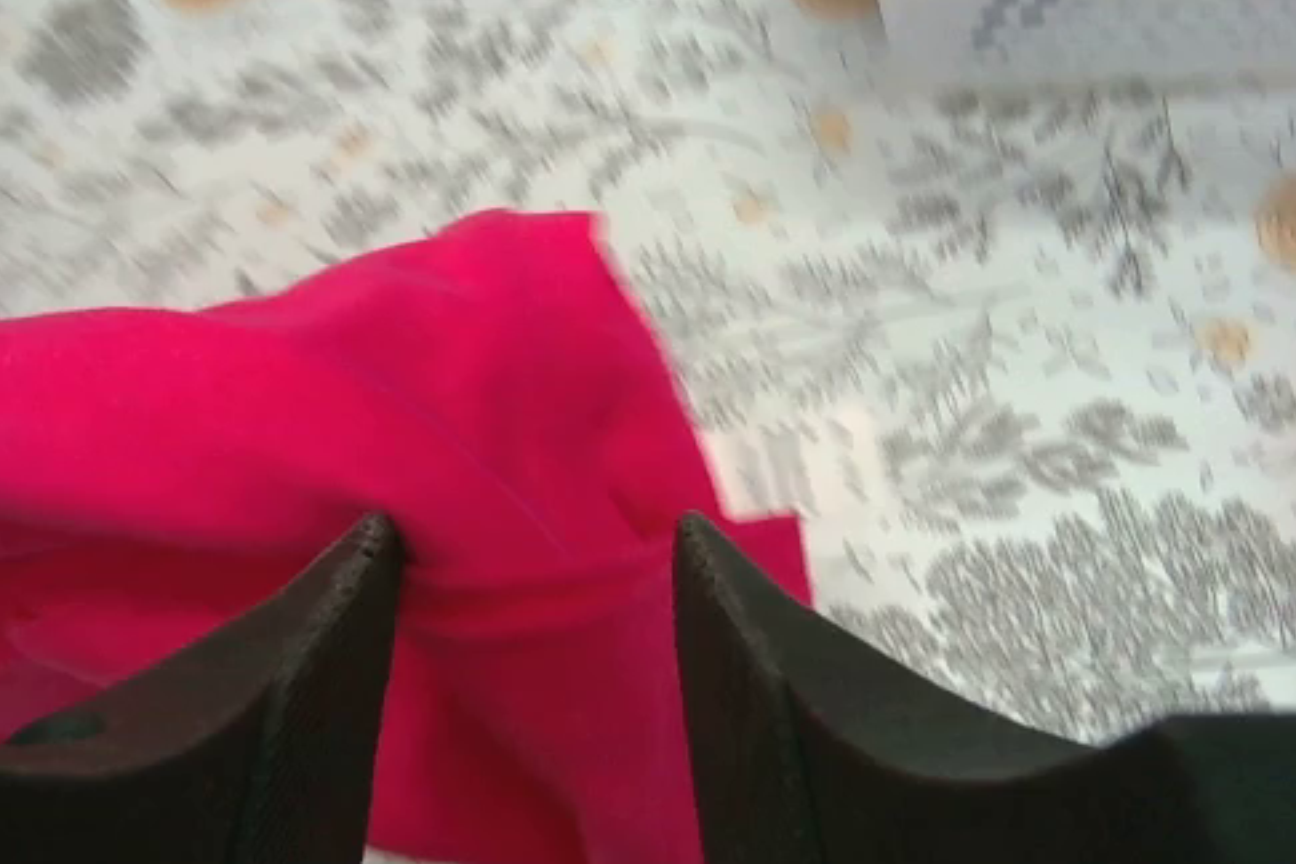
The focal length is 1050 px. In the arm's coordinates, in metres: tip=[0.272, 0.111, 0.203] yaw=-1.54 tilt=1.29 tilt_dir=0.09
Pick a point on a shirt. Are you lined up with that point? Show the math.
Shirt: at (228, 446)
Spot straight below the gripper: (553, 561)
Error right in the picture ≈ -0.043 m
Error up in the picture ≈ 0.012 m
Picture right, in the arm's axes = (cos(yaw), sin(yaw)) = (cos(-1.54), sin(-1.54)) = (0.031, -1.000)
Picture up, in the arm's axes = (-sin(yaw), cos(yaw)) = (1.000, 0.031)
Move = error right · picture right + error up · picture up = -0.043 · (0.031, -1.000) + 0.012 · (1.000, 0.031) = (0.011, 0.043) m
Goal = tip + move = (0.272, 0.111) + (0.011, 0.043) = (0.283, 0.154) m
Length of the move = √(0.011² + 0.043²) = 0.044 m
Lined up (within 0.02 m)? 0.044 ≥ 0.02, so no
